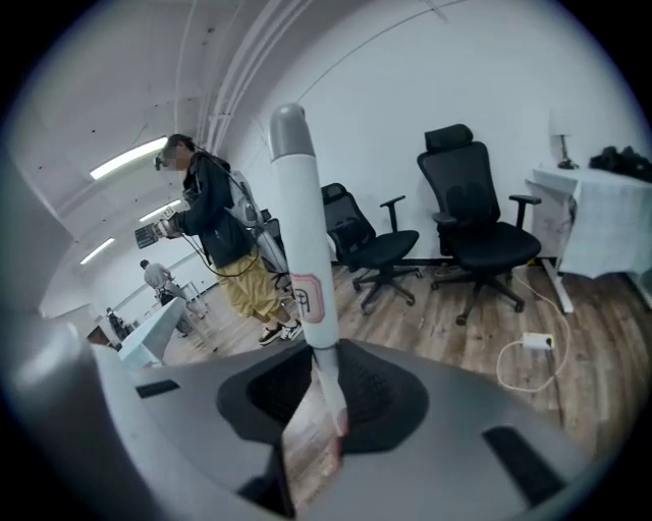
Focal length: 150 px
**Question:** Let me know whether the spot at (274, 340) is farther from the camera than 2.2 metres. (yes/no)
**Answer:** no

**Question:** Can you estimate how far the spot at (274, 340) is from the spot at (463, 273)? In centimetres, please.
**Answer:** 169.2 centimetres

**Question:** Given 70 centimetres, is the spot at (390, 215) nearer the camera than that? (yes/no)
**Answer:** no

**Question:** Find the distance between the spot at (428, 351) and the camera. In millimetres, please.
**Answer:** 700 millimetres

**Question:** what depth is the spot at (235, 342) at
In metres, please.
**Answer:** 1.475 metres

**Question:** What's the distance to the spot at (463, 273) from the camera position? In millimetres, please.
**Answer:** 1002 millimetres

